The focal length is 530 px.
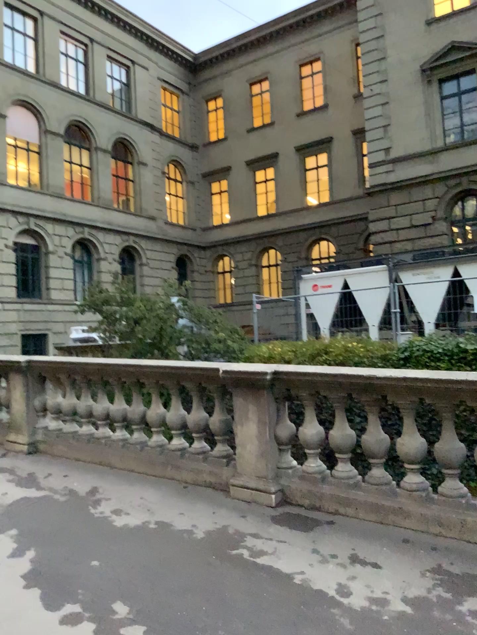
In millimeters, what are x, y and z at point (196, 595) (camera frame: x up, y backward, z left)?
(-1532, -2844, 221)

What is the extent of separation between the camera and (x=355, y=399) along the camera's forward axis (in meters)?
3.83

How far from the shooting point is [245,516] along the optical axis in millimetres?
3873

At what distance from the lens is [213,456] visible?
4.74 metres

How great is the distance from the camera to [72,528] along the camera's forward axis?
376cm

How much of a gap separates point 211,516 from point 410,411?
5.33 ft

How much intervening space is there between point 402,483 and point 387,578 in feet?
2.70

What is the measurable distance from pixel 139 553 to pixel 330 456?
1.54 meters

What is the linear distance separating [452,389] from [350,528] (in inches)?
46.0

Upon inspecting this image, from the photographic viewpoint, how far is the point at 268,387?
166 inches

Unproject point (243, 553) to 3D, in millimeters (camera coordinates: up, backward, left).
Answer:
(-1510, -3291, -37)

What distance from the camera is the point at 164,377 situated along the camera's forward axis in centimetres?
487

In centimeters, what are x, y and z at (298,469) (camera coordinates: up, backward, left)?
(-122, -409, -47)

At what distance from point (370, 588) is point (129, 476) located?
270 cm

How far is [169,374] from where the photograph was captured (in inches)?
190

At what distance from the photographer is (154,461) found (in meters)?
4.95

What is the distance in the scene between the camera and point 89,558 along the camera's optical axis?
330 centimetres
